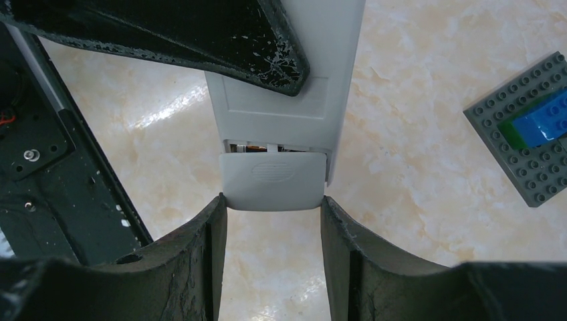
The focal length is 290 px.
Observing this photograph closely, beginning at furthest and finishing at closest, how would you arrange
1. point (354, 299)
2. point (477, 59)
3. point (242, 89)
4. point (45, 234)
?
point (477, 59) → point (45, 234) → point (242, 89) → point (354, 299)

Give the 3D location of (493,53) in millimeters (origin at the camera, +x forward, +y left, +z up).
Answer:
(331, -244, 126)

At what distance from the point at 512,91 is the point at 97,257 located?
482mm

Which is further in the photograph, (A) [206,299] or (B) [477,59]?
(B) [477,59]

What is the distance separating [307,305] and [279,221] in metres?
0.09

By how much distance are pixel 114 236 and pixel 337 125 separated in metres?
0.29

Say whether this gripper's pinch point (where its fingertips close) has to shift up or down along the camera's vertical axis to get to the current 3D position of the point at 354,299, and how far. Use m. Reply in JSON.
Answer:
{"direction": "down", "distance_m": 0.017}

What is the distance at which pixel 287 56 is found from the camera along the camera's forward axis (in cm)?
8.6

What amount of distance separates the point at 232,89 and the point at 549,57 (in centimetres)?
39.9

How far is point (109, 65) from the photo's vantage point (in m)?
0.33

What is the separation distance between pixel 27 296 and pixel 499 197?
0.39 meters

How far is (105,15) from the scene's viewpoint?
8.0 cm

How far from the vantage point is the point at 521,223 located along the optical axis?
313 millimetres

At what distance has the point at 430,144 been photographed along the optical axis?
32.0cm

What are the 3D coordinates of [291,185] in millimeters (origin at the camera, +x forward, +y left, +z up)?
(129, -4, -10)

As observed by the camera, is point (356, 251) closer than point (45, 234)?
Yes

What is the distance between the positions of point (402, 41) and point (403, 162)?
0.460 feet

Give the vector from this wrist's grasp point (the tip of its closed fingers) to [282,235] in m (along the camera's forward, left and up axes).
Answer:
(0.160, -0.003, -0.058)

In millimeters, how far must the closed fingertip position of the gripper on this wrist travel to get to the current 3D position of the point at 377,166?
200

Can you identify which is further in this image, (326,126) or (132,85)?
(132,85)

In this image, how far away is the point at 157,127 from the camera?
0.32 m

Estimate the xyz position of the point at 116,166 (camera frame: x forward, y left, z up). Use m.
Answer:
(0.314, 0.183, -0.004)

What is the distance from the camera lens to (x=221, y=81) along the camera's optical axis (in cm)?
10.2

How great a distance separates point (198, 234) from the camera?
93 mm

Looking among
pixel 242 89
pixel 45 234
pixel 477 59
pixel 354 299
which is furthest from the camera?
pixel 477 59

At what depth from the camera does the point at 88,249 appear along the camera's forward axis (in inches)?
11.91

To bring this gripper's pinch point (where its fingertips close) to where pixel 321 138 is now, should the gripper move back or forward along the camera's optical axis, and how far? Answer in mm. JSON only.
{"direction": "back", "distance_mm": 34}
